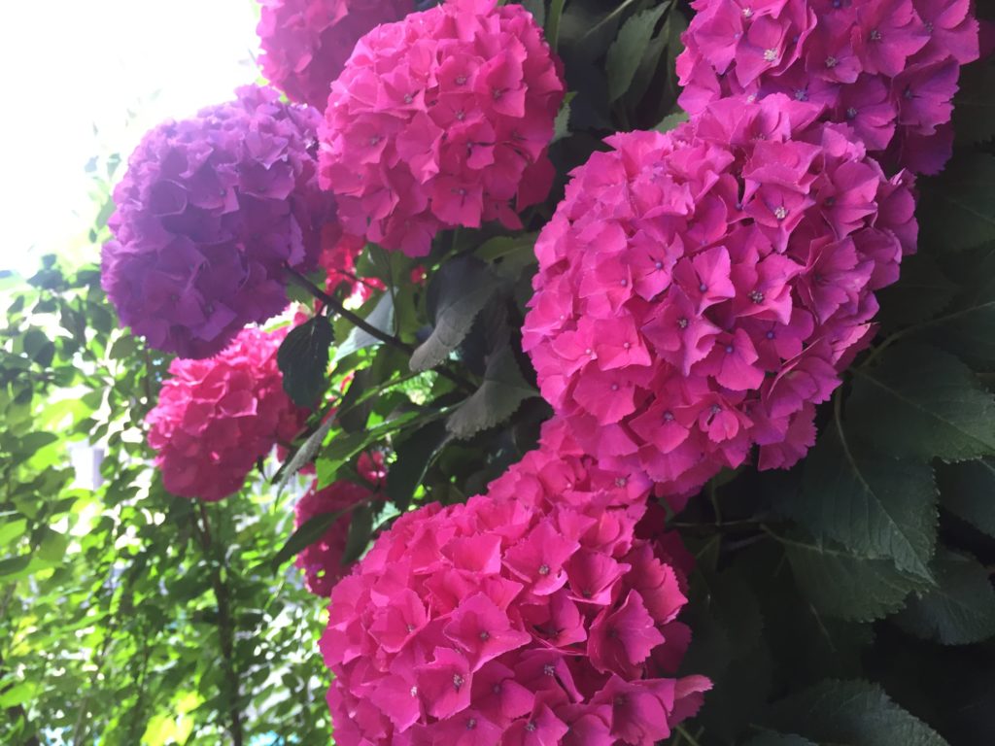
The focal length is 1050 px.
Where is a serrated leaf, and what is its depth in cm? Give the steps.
Location: (869, 502)
Opposite edges: (805, 460), (935, 542)
Apparent size = sqrt((935 - 805)**2 + (542 - 460)**2) = 154 px
Real size ~ 6.8 cm
Distance = focal length * real size / apparent size = 1050 * 6.8 / 154 = 46.4 cm
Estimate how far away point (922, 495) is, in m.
0.447
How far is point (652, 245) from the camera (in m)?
0.436
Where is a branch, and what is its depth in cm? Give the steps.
Location: (371, 328)
Opposite edges: (286, 268), (474, 389)
Apparent size = sqrt((474 - 286)**2 + (389 - 268)**2) = 224 px
Real size ~ 13.7 cm
Distance = focal length * real size / apparent size = 1050 * 13.7 / 224 = 64.2 cm
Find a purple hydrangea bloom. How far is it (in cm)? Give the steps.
Location: (216, 222)
Opposite edges: (147, 338), (284, 104)
Apparent size = sqrt((284 - 147)**2 + (338 - 104)**2) = 271 px
Real size ~ 14.8 cm
Distance = focal length * real size / apparent size = 1050 * 14.8 / 271 = 57.3 cm
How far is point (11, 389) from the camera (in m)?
0.779
